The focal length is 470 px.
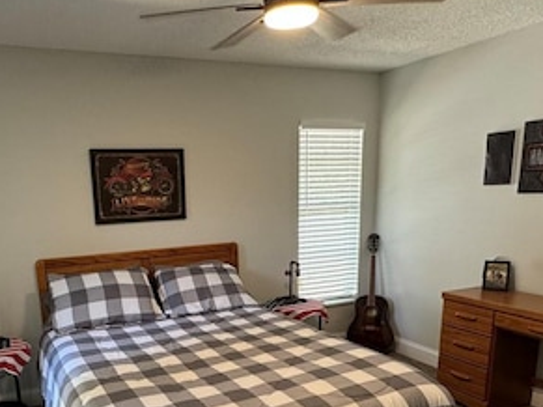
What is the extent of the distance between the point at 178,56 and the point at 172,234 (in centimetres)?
128

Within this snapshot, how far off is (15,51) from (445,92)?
3.08 meters

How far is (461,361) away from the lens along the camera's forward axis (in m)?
3.21

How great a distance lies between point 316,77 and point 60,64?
6.75 ft

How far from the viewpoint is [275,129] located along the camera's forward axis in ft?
13.3

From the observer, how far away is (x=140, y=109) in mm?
3456

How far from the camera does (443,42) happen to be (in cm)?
371

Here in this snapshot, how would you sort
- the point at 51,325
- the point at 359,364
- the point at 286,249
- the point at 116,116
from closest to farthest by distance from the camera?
the point at 359,364 → the point at 51,325 → the point at 116,116 → the point at 286,249

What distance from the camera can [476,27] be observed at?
11.2ft

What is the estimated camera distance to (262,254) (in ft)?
13.2

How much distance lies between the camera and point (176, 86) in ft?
11.8

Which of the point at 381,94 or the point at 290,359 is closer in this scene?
the point at 290,359

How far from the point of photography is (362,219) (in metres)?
4.55

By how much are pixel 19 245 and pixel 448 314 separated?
298 centimetres

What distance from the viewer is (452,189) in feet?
12.8

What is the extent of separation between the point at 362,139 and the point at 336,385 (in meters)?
2.92

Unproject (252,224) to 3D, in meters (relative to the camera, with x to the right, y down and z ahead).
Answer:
(-0.19, 0.21, 3.96)

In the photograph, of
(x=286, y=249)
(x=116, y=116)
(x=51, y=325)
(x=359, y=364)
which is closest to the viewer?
(x=359, y=364)

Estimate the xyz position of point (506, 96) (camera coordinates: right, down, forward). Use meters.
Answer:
(1.50, -0.64, 3.59)

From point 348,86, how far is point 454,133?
39.0 inches

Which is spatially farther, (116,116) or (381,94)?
(381,94)

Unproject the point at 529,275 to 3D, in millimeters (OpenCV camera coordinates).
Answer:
(1672, 530, 3393)

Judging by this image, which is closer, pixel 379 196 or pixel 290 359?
pixel 290 359
